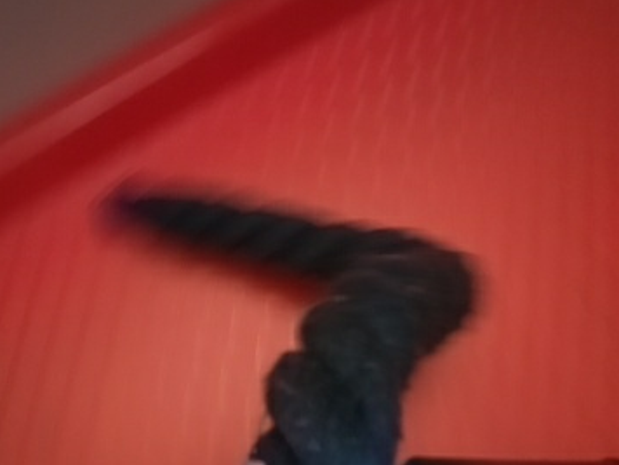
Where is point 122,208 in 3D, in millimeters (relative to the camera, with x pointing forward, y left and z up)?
(166, 54, 7)

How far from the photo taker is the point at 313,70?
18.5 cm

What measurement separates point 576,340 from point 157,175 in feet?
0.428

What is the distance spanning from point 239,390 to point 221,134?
0.076 m

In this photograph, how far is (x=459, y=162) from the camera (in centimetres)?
17.8

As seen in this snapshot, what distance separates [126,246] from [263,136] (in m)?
0.052

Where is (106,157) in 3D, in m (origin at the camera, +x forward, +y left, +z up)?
(0.171, 0.060, 0.022)

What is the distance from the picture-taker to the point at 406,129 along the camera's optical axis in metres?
0.181

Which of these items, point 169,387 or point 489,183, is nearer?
point 169,387

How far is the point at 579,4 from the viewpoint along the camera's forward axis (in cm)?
20.2

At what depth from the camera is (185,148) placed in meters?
0.174

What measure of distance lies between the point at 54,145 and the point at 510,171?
0.445 ft

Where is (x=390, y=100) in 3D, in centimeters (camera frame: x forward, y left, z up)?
(18.4, -2.5, 4.1)

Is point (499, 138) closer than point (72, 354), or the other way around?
point (72, 354)

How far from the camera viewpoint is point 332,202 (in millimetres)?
171

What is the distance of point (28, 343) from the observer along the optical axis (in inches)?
6.02

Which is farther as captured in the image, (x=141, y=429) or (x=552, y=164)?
(x=552, y=164)

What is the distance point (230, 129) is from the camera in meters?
0.177

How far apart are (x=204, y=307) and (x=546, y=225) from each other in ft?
0.340

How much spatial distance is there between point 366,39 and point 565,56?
66 mm

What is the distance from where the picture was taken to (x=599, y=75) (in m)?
0.193
